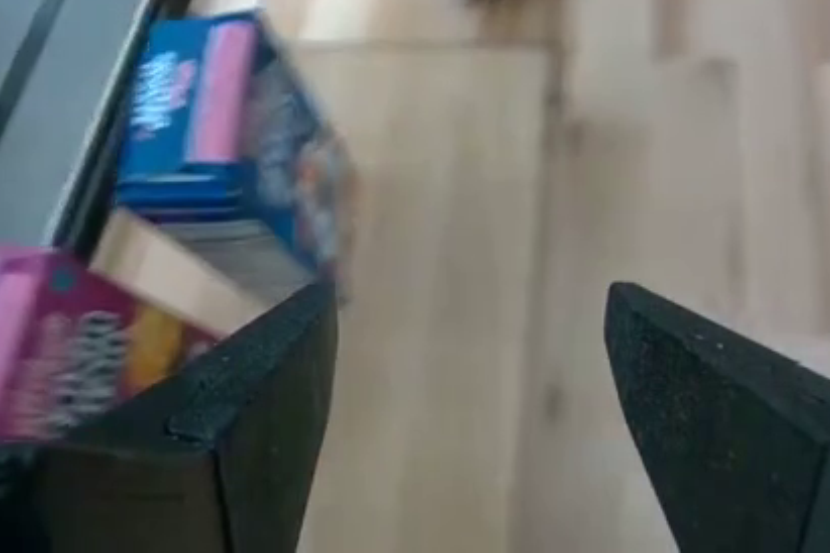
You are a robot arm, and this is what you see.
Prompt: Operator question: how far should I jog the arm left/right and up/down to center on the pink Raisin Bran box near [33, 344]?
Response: 125 mm left and 54 mm down

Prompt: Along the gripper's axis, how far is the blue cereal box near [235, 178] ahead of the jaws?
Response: 94 mm

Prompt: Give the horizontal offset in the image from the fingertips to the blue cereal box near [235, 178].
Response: 65 mm left

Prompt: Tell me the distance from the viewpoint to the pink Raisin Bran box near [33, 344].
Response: 196 mm

